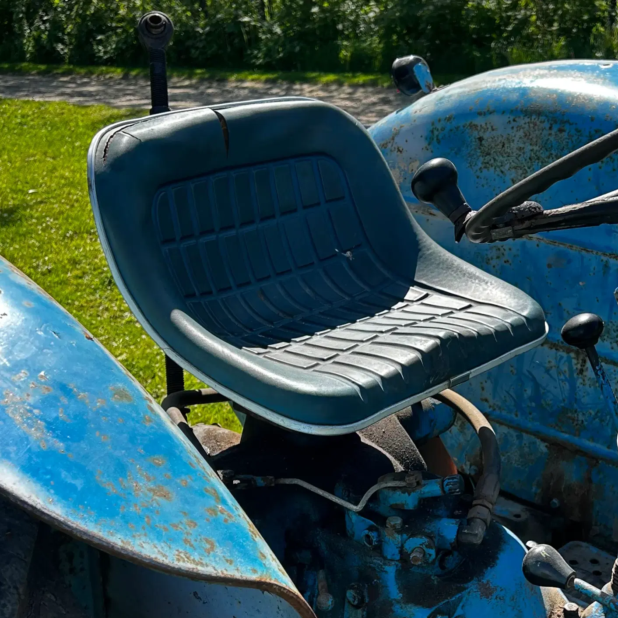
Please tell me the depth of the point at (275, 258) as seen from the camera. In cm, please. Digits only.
177

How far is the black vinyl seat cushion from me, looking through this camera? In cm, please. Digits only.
179

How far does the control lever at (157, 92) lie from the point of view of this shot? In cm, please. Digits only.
178

